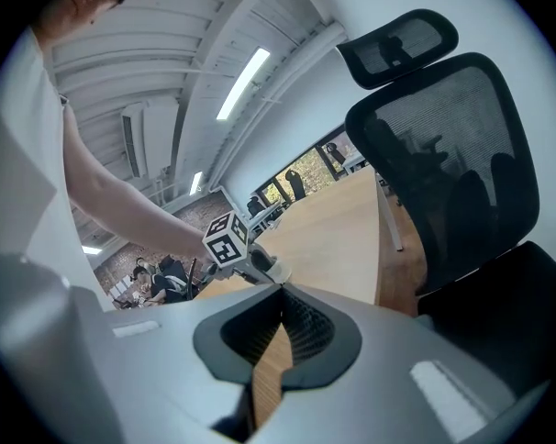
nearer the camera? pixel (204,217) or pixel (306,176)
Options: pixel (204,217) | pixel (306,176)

pixel (306,176)

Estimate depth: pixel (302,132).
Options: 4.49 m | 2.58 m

2.58 m

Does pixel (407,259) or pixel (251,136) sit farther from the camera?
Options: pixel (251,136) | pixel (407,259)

pixel (251,136)

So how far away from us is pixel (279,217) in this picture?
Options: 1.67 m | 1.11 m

1.11 m

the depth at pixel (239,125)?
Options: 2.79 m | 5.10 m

2.79 m

